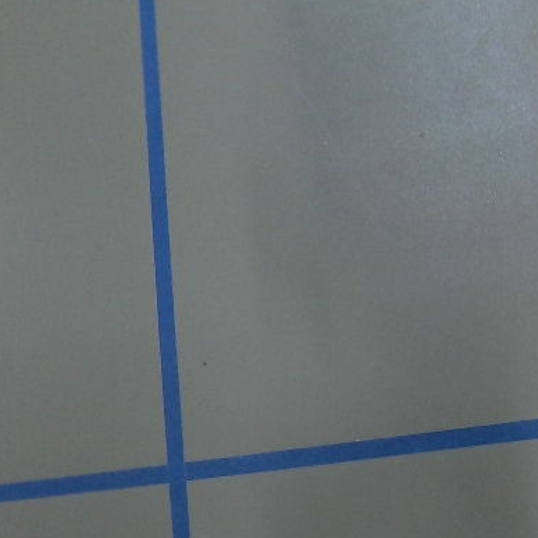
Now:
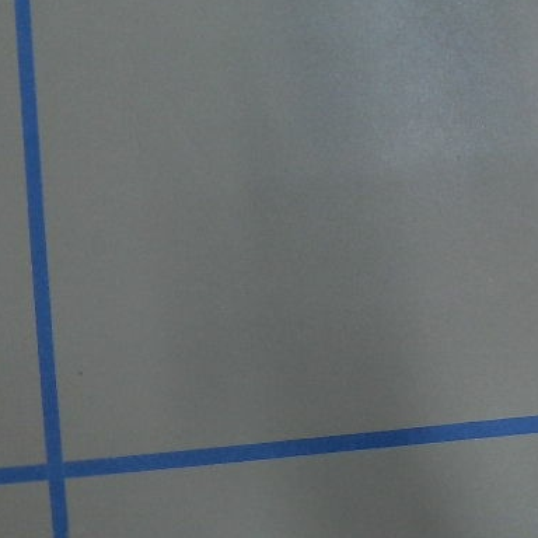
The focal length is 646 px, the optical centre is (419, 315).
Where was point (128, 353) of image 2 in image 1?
[255, 341]
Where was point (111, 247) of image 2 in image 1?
[237, 228]
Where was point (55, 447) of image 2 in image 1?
[176, 447]
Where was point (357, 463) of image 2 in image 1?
[515, 457]
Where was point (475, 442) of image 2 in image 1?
out of view
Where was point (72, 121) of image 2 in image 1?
[196, 100]
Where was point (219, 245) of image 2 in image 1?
[353, 221]
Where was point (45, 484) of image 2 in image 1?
[166, 487]
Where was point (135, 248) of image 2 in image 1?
[262, 228]
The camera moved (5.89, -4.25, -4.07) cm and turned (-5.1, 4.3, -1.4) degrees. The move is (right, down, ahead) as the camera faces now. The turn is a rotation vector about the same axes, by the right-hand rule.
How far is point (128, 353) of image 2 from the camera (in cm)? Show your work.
Match in image 1: (255, 341)
Lens distortion: small
With the camera's turn undone = (255, 341) rotated by (5.1, -4.3, 1.4) degrees = (202, 279)
Disparity in x = 202 − 128 = 74 px
Pixels from centre = 202 − 419 = -217 px
Depth = (focal length × move right − pixels from centre × move ahead) ÷ disparity = (646 × 5.89 − (-217) × (-4.07)) ÷ 74 = (3804.94 − 883.19) ÷ 74 = 2921.75 ÷ 74 = 39.5 cm
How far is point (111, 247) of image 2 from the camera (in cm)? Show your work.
Match in image 1: (237, 228)
Lens distortion: small
With the camera's turn undone = (237, 228) rotated by (5.1, -4.3, 1.4) degrees = (183, 160)
Disparity in y = 160 − 247 = -87 px
Pixels from centre = 160 − 315 = -155 px
Depth = (focal length × move down − pixels from centre × move ahead) ÷ disparity = (646 × (-4.25) − (-155) × (-4.07)) ÷ (-87) = (-2745.5 − 630.85) ÷ (-87) = -3376.35 ÷ (-87) = 38.8 cm
